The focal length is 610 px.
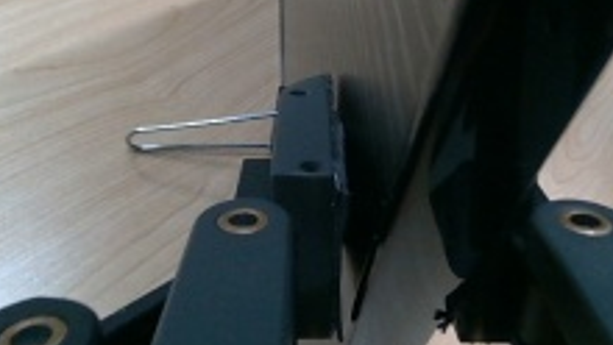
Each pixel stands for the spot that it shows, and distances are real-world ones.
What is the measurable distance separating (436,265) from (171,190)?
0.208 meters

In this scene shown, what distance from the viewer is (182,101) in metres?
0.299

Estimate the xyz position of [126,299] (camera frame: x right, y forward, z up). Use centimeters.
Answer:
(-6.9, 23.7, -4.8)

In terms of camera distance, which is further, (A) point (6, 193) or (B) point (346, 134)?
(A) point (6, 193)

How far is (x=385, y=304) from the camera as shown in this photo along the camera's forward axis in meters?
0.088

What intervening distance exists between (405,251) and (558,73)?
0.109 ft

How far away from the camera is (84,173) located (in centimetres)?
25.8

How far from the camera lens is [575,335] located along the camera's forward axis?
0.211ft

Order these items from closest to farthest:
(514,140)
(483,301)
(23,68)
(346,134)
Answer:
(514,140)
(483,301)
(346,134)
(23,68)

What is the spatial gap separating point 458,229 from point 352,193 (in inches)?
1.13

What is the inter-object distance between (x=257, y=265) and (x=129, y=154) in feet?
0.710

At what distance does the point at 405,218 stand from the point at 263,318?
0.022 meters

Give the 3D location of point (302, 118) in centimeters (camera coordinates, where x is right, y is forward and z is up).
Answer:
(-0.1, 9.9, 0.9)

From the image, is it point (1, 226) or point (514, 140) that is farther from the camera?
point (1, 226)

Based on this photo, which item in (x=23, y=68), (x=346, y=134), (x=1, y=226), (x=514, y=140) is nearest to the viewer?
(x=514, y=140)

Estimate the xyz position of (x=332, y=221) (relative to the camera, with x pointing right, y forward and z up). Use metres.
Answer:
(0.004, 0.086, -0.007)

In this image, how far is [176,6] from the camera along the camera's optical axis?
1.094 feet

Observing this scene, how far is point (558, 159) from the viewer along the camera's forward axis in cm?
39.0

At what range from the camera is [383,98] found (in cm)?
8.1

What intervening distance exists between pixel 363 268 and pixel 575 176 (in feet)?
1.125

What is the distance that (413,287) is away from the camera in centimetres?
8.2

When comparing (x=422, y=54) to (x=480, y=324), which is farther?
(x=480, y=324)

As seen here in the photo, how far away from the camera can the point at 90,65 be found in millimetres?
290
